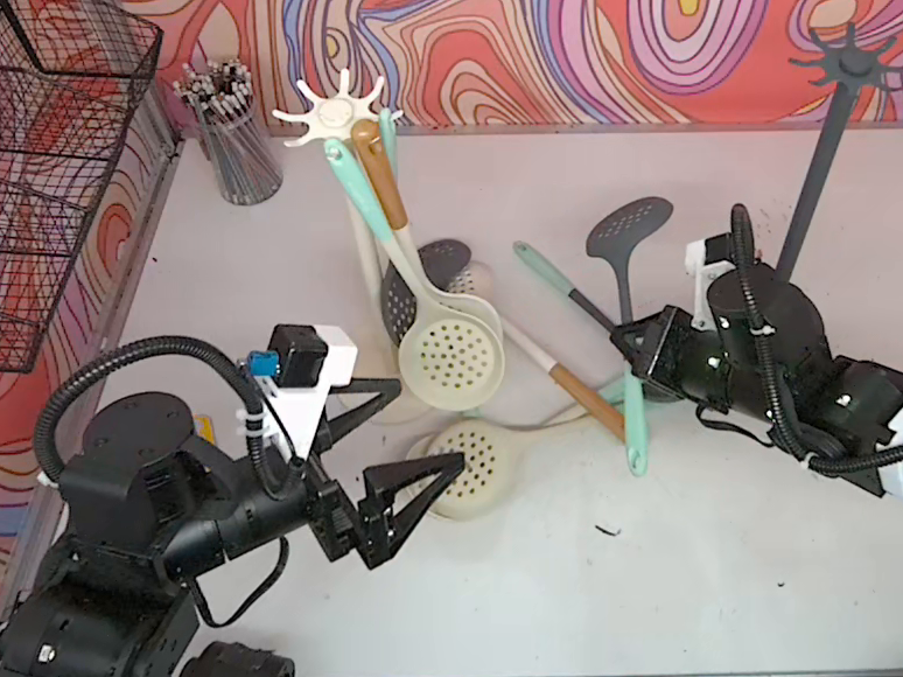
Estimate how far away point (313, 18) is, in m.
1.121
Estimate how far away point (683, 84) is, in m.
1.215
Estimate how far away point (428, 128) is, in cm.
125.5
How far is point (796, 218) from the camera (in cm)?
87.3
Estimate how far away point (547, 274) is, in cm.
105.9
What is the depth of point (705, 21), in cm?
113.7
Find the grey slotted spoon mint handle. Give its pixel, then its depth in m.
(538, 263), 1.075 m
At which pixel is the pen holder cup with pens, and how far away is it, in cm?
(216, 96), 101.2 cm
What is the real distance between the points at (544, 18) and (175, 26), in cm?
48.2
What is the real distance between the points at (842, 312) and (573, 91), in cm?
47.1
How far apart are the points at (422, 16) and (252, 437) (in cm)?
71.8
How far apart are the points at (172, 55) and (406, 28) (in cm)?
32.5
